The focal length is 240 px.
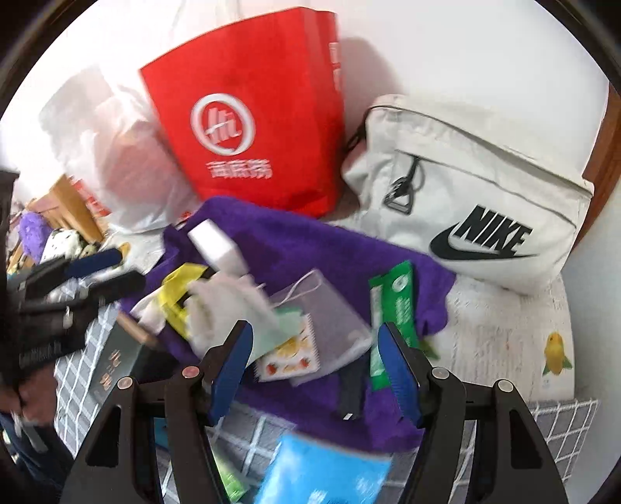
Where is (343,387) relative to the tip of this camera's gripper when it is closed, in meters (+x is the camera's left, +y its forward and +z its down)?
(-0.026, 0.075, 0.081)

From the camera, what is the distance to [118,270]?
0.329 metres

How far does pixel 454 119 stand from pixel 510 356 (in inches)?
10.59

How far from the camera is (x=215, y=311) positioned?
20.0cm

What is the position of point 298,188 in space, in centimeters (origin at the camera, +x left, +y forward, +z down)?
(2.1, 28.2, -9.3)

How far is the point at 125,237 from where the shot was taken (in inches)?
14.82

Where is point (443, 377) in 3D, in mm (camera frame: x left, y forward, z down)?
(-45, 68, 40)

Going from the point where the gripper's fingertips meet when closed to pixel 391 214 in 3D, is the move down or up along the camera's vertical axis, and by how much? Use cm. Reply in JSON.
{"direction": "up", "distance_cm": 9.0}

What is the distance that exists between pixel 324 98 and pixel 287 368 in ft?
0.905

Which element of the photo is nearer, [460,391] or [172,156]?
[460,391]

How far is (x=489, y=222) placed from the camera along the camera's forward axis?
0.197 m

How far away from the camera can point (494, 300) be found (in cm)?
23.8

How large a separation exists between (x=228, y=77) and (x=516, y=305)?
0.432 meters

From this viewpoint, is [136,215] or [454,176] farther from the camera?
[136,215]

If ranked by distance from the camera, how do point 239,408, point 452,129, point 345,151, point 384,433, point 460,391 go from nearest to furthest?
point 460,391 < point 384,433 < point 452,129 < point 239,408 < point 345,151

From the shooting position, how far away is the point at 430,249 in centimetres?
24.3

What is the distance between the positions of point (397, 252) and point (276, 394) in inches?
7.72

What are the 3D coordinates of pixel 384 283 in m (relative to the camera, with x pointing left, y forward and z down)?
(-0.075, 0.254, 0.022)

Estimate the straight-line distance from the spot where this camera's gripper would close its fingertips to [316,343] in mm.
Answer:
108

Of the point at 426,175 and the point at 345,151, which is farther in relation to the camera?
the point at 345,151

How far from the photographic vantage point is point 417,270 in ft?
0.775

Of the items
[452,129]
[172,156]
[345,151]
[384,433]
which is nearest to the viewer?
[384,433]

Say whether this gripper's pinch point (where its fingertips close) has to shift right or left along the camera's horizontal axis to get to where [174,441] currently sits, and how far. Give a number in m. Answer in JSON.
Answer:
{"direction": "left", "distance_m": 0.039}

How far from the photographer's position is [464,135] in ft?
0.581

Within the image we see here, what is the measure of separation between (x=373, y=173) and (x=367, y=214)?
0.166 feet

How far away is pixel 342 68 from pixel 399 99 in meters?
0.123

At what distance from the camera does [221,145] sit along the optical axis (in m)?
0.252
